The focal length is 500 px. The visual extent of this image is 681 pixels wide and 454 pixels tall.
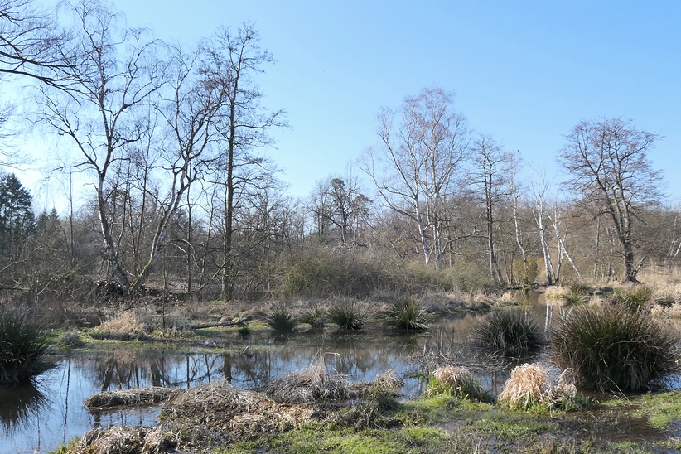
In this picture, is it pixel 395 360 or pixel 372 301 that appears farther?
pixel 372 301

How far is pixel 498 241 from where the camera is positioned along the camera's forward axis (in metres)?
36.8

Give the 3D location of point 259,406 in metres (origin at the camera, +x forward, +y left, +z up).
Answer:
(7.17, 1.13, -2.54)

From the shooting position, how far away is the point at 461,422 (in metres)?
6.43

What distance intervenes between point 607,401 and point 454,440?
3.05 meters

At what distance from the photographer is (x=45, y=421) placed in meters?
7.08

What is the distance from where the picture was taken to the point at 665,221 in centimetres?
3750

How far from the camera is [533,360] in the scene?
1076 cm

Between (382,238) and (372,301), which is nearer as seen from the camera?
(372,301)

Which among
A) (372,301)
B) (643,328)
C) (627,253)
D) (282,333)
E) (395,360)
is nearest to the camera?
(643,328)

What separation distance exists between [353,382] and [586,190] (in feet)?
95.7

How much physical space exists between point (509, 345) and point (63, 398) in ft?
30.1

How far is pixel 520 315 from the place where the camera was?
1302 centimetres

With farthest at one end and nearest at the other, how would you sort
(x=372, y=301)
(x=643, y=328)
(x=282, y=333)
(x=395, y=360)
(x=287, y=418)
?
(x=372, y=301), (x=282, y=333), (x=395, y=360), (x=643, y=328), (x=287, y=418)

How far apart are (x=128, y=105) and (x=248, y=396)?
58.0 feet

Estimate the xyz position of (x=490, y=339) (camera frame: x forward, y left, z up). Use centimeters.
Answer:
(1218, -367, -275)

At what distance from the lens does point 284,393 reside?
7.58 meters

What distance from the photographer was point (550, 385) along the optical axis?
7.13 m

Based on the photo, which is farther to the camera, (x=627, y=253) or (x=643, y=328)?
(x=627, y=253)

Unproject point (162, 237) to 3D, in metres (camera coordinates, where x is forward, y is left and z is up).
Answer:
(22.89, 7.91, -0.47)

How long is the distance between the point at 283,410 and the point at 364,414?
1.22m

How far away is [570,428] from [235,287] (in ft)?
60.5

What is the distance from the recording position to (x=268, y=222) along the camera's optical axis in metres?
23.6
